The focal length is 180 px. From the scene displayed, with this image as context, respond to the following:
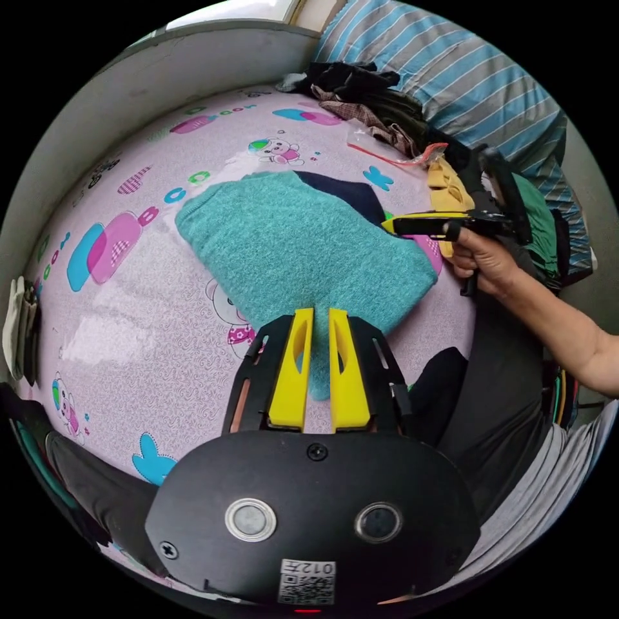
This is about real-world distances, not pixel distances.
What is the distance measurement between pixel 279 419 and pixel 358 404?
0.033m

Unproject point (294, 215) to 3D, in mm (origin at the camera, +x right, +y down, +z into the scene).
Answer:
(-19, -125, 211)

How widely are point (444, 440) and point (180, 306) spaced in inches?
19.07

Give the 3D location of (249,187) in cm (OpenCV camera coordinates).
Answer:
(-9.1, -19.1, 22.8)

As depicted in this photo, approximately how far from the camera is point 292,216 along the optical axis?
0.689 feet

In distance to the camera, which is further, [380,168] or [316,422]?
[380,168]

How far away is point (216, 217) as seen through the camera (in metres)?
0.200

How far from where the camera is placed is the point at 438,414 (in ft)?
0.796

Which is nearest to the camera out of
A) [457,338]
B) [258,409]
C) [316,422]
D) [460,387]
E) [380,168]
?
[258,409]

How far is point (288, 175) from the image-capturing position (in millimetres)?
249

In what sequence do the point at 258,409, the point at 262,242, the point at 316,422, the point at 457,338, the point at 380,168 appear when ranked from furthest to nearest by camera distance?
the point at 380,168
the point at 457,338
the point at 316,422
the point at 262,242
the point at 258,409

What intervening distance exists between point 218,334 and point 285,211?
0.187 metres

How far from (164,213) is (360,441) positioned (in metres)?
0.421

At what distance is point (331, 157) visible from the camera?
0.368 metres

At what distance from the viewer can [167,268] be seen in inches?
9.04

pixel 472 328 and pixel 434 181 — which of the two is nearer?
pixel 472 328

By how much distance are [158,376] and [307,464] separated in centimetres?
27.0

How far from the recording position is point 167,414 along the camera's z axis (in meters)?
0.188

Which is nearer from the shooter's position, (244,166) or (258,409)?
(258,409)

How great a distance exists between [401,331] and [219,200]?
0.358 meters

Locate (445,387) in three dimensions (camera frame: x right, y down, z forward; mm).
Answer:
(249, 136, 262)

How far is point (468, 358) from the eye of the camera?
1.076 feet

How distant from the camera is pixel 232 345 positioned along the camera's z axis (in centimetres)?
23.1
